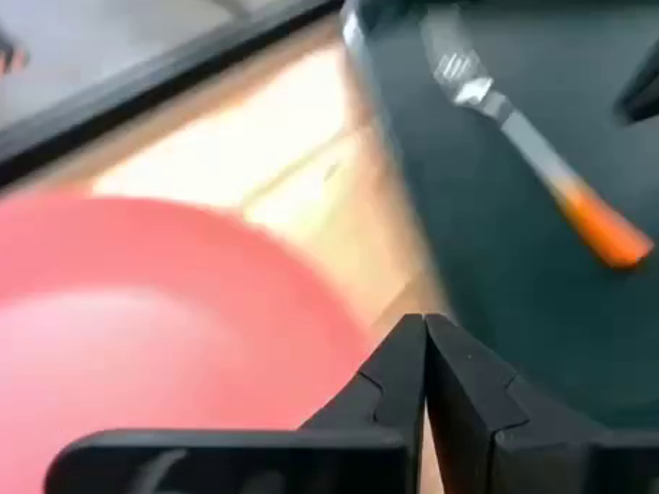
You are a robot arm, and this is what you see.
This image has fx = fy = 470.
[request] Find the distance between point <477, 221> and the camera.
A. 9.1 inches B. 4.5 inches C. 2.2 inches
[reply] A. 9.1 inches
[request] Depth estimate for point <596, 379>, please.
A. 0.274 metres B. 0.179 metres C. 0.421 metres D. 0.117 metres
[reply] B. 0.179 metres
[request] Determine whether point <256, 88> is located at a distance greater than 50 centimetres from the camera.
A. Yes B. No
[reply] B. No
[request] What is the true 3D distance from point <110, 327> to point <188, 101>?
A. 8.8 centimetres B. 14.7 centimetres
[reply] B. 14.7 centimetres
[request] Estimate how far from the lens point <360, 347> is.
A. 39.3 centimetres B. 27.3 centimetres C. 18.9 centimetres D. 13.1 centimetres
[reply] C. 18.9 centimetres
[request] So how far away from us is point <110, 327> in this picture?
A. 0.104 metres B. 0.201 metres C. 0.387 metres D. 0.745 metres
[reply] B. 0.201 metres
